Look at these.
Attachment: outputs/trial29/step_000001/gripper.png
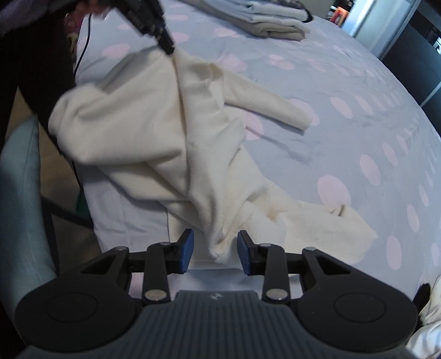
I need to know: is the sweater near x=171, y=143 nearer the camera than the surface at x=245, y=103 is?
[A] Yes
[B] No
[A] Yes
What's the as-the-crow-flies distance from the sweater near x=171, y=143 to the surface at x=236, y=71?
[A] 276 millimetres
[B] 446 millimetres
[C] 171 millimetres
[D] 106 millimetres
[A] 276 millimetres
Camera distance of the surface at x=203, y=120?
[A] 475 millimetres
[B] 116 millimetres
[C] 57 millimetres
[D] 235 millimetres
[D] 235 millimetres
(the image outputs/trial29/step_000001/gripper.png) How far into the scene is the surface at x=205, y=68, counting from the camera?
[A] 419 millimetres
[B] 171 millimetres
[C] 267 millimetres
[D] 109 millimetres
[C] 267 millimetres
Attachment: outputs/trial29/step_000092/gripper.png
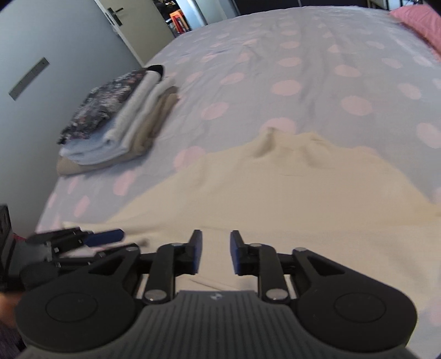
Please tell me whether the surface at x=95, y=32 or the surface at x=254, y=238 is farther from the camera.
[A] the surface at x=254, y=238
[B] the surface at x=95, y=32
[B] the surface at x=95, y=32
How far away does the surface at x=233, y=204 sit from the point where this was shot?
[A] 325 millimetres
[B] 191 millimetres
[A] 325 millimetres
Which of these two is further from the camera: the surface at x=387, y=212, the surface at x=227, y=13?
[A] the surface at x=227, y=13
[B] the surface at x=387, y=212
[A] the surface at x=227, y=13
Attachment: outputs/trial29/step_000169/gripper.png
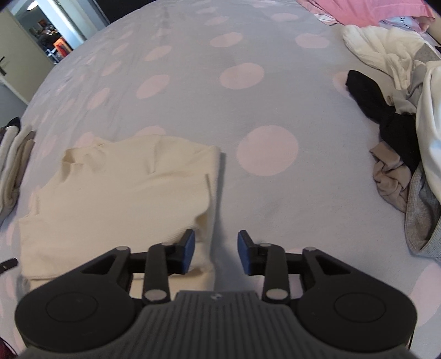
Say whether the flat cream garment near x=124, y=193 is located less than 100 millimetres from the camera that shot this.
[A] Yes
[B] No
[B] No
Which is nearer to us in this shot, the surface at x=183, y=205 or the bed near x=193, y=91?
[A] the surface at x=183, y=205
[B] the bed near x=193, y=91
[A] the surface at x=183, y=205
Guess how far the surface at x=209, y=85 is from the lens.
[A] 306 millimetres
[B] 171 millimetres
[A] 306 millimetres
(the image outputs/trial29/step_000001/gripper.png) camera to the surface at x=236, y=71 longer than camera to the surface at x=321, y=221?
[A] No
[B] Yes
[B] Yes
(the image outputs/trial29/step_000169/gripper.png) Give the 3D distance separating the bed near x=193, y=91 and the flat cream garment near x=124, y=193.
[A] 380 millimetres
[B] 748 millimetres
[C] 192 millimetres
[C] 192 millimetres
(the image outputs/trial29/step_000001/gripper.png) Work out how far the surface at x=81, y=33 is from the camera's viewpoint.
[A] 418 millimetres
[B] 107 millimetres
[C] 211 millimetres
[A] 418 millimetres
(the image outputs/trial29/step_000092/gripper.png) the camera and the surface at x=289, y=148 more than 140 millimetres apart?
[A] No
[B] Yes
[B] Yes
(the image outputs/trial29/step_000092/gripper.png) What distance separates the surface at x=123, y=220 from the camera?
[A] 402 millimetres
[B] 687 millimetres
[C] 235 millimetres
[A] 402 millimetres
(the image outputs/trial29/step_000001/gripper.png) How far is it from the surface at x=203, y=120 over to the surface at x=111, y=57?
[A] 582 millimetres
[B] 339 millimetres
[B] 339 millimetres
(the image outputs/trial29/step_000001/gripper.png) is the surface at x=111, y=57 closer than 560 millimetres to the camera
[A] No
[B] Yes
[B] Yes
